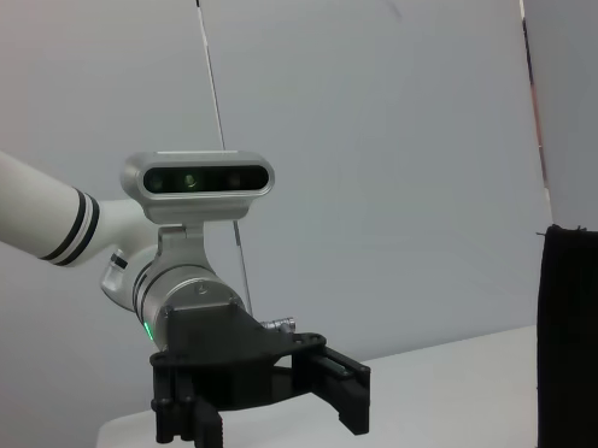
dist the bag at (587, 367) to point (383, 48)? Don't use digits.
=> Six hundred fifty-three millimetres.
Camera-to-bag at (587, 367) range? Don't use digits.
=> Three hundred twenty-eight millimetres.
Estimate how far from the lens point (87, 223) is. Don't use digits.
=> Five hundred sixty-two millimetres.
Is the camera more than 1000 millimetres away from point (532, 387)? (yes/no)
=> No.
